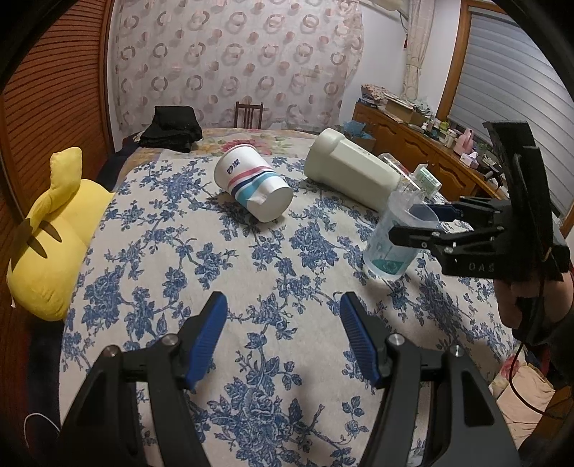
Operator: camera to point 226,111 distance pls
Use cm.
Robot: 172.5 centimetres
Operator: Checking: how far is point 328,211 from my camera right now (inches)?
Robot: 11.9 inches
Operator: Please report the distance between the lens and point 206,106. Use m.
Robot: 1.630 metres
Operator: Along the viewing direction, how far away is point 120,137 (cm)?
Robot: 149.2 centimetres
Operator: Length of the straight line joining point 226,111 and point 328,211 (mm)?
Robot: 1907 millimetres
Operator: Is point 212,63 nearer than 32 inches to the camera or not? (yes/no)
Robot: no
